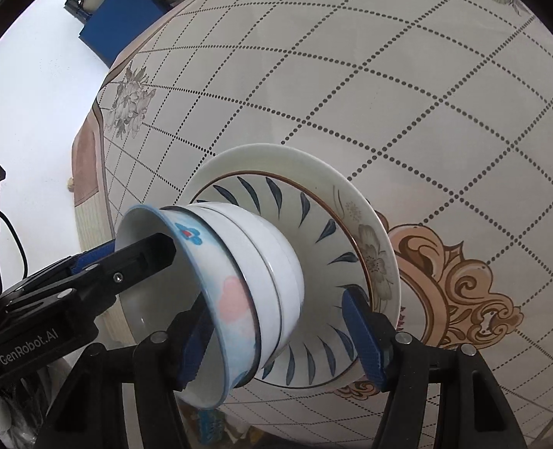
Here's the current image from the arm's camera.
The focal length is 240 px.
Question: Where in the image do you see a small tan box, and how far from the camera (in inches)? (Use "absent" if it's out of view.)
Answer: absent

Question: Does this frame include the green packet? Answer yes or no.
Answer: No

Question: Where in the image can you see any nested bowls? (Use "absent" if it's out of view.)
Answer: (266, 272)

